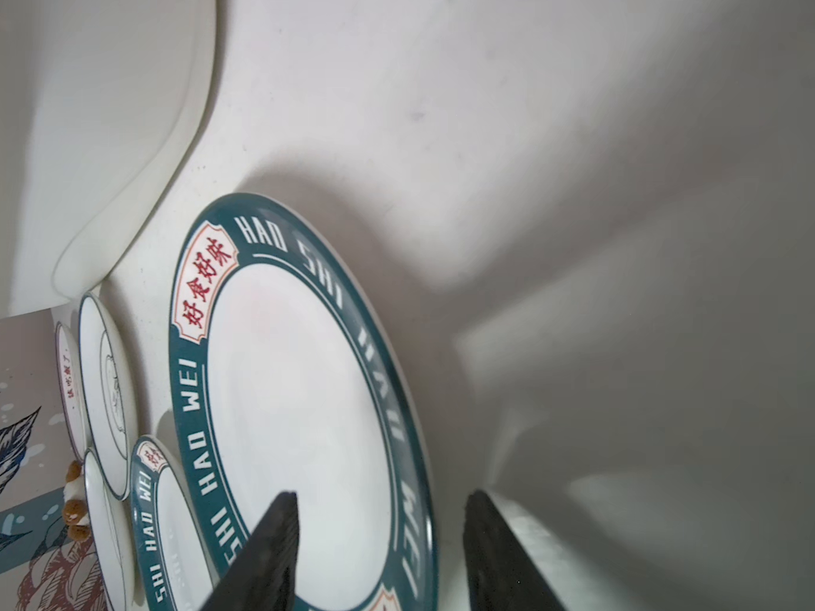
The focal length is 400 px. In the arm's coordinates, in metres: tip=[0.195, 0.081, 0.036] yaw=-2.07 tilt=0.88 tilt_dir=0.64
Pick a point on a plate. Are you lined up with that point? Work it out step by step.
Plate: at (290, 399)
Going straight down, the gripper lands at: (412, 487)
Offset right in the image ≈ -0.072 m
Offset up in the image ≈ -0.002 m
Image right, in the arm's axes = (cos(yaw), sin(yaw)) = (cos(-2.07), sin(-2.07)) = (-0.479, -0.878)
Image up, in the arm's axes = (-sin(yaw), cos(yaw)) = (0.878, -0.479)
Move = offset right × image right + offset up × image up = -0.072 × (-0.479, -0.878) + (-0.002) × (0.878, -0.479) = (0.033, 0.064) m
New position = tip + move = (0.195, 0.081) + (0.033, 0.064) = (0.228, 0.145) m
Length of the move = √(0.033² + 0.064²) = 0.072 m
Lined up (within 0.02 m)? 0.072 ≥ 0.02, so no
